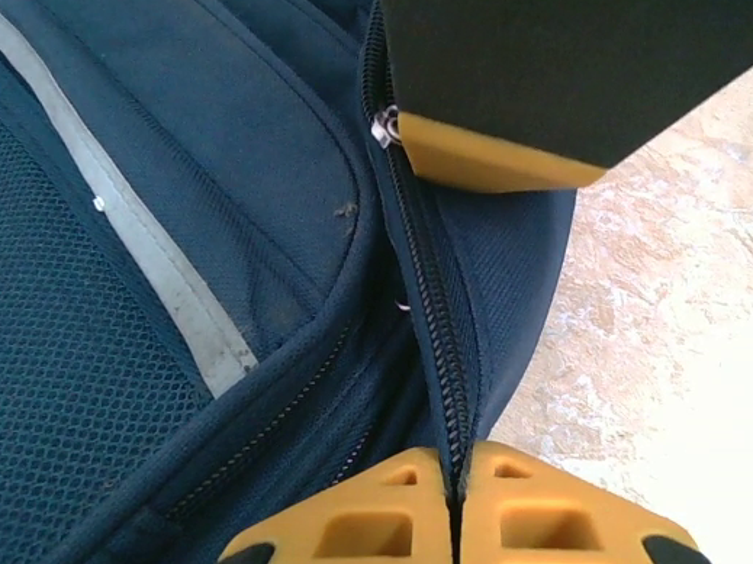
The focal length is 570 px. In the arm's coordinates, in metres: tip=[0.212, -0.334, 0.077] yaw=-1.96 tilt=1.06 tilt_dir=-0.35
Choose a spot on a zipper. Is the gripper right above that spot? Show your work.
Zipper: at (425, 297)
Going straight down, the gripper lands at: (460, 479)
Gap right in the image ≈ -0.004 m
Gap up in the image ≈ 0.021 m
Image right, in the arm's axes = (cos(yaw), sin(yaw)) = (cos(-1.96), sin(-1.96)) = (-0.379, -0.925)
Image up, in the arm's axes = (-sin(yaw), cos(yaw)) = (0.925, -0.379)
Move = gap right × image right + gap up × image up = -0.004 × (-0.379, -0.925) + 0.021 × (0.925, -0.379) = (0.021, -0.004) m
New position = tip + move = (0.212, -0.334) + (0.021, -0.004) = (0.233, -0.338) m
Length of the move = √(0.021² + (-0.004)²) = 0.021 m
Lined up (within 0.02 m)? 0.021 ≥ 0.02, so no
